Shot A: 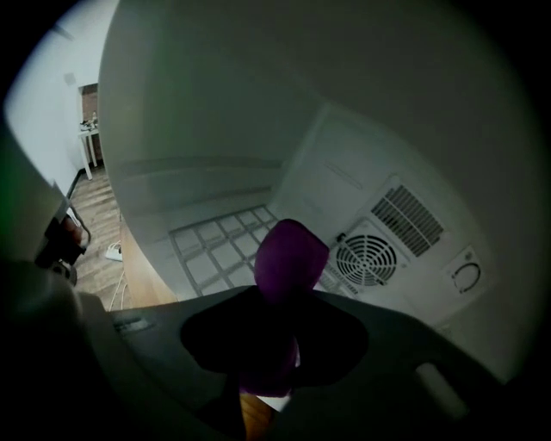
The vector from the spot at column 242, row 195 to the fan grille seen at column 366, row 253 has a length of 17.7 cm.
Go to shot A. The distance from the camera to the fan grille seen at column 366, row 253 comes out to 14.2 cm.
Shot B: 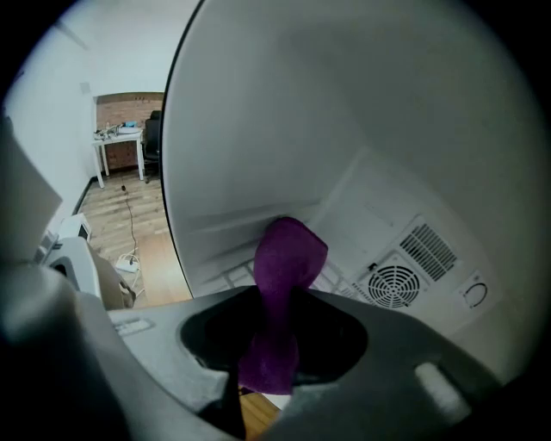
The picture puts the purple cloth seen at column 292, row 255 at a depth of 10.4 cm.
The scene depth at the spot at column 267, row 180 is 9.3 cm.
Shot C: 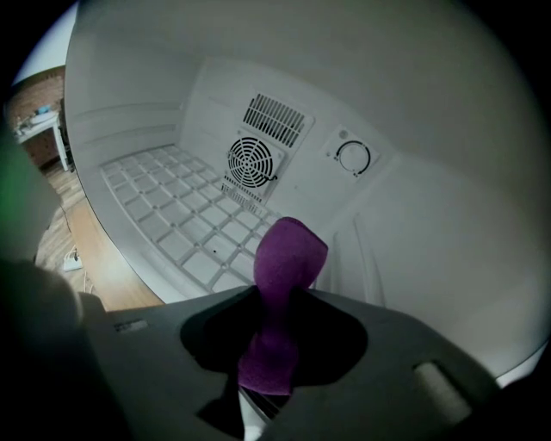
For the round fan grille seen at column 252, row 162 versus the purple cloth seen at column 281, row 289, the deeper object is the round fan grille.
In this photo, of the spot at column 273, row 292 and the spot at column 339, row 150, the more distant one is the spot at column 339, row 150.
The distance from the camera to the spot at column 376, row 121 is 10.7 cm.
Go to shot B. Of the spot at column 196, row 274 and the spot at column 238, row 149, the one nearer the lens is the spot at column 238, row 149.
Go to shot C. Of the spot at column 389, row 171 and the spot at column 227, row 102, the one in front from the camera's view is the spot at column 389, row 171.
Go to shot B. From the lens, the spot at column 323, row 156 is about 11.4 cm away.
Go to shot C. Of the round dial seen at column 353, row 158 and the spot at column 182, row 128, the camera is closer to the round dial seen at column 353, row 158.
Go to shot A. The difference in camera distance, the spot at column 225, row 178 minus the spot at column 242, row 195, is -3.8 cm.
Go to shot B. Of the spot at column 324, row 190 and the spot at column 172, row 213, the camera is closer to the spot at column 172, row 213.
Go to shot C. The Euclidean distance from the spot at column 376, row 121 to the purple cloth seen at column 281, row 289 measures 20.4 cm.
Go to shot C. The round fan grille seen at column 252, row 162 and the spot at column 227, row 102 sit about 11.0 cm from each other.
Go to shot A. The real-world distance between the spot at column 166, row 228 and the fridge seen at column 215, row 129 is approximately 11.1 cm.
